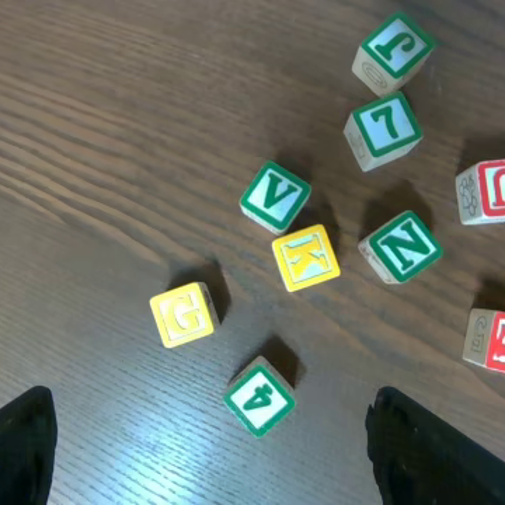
[request] Of the two ends of the x-interval covering the cropped cube located at (383, 133) and the green picture cube located at (278, 194), which, left or right, is set by the cropped cube located at (383, 133)? Format: JSON
[reply] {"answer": "right"}
[request] Does moving the green picture cube located at (278, 194) rightward, as the camera sees it, eat into the gap between it and the cropped cube located at (383, 133)? Format: JSON
[reply] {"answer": "yes"}
